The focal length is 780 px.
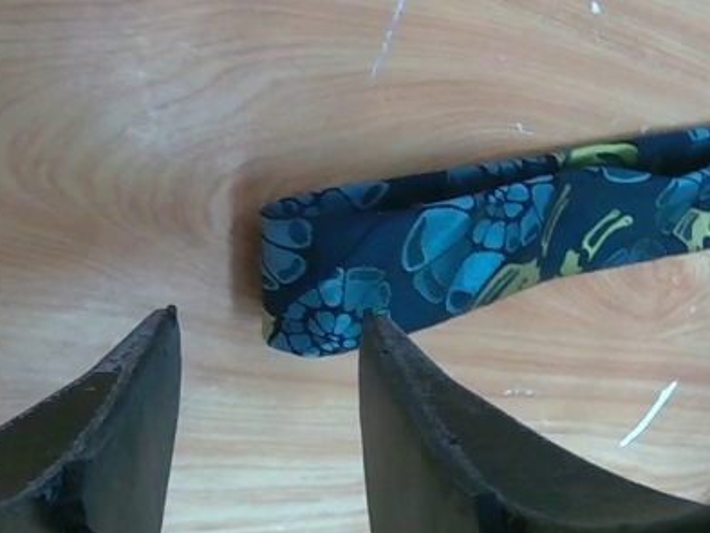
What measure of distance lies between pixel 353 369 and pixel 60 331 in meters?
0.08

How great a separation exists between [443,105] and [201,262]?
76 mm

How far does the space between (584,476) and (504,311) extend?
0.548ft

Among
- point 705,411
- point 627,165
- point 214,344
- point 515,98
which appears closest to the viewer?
point 214,344

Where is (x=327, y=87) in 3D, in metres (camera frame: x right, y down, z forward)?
(-0.007, -0.042, 0.184)

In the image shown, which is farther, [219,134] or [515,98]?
[515,98]

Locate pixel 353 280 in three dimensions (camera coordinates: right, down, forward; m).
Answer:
(-0.001, 0.003, 0.176)

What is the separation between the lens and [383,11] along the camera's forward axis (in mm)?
186

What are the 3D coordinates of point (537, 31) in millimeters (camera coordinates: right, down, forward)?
(49, -64, 216)

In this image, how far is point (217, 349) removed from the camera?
0.19m

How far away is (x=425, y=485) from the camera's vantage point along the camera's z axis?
0.09 m

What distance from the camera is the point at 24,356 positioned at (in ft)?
0.54

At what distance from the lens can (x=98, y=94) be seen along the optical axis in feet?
0.51

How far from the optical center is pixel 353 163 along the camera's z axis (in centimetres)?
19.6

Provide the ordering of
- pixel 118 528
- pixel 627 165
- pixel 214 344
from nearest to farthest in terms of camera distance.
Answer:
pixel 118 528 → pixel 214 344 → pixel 627 165

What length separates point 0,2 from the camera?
5.43 inches

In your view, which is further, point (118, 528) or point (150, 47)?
point (150, 47)

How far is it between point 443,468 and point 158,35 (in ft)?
0.37

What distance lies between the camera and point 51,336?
0.544ft

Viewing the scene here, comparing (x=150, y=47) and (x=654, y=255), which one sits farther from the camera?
(x=654, y=255)

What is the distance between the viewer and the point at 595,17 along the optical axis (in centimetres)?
22.6

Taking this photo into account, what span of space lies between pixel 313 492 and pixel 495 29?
13.7 centimetres

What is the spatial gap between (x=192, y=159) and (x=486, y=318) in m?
0.11
